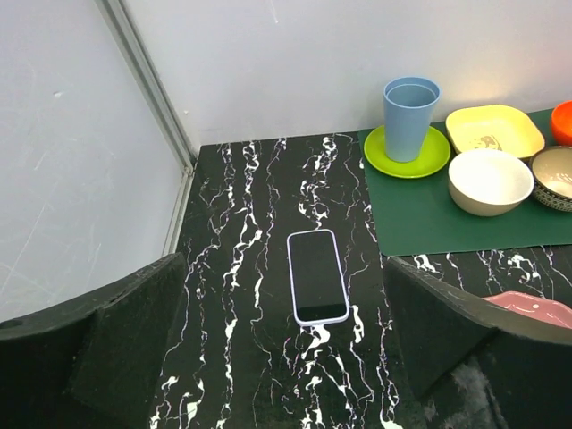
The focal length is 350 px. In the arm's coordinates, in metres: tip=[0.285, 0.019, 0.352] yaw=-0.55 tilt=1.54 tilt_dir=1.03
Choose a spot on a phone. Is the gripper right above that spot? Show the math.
Phone: pixel (316, 279)
Going straight down, the gripper lands at: (325, 412)
Error right in the image ≈ -0.002 m
Error up in the image ≈ 0.177 m
Image right, in the arm's axes = (cos(yaw), sin(yaw)) = (cos(-0.55), sin(-0.55)) = (0.853, -0.523)
Image up, in the arm's axes = (-sin(yaw), cos(yaw)) = (0.523, 0.853)
Move = error right * image right + error up * image up = -0.002 * (0.853, -0.523) + 0.177 * (0.523, 0.853) = (0.091, 0.152) m
New position = tip + move = (0.285, 0.019) + (0.091, 0.152) = (0.376, 0.171) m
Length of the move = sqrt(0.091^2 + 0.152^2) = 0.177 m
Lined up (within 0.02 m)? 0.177 >= 0.02, so no
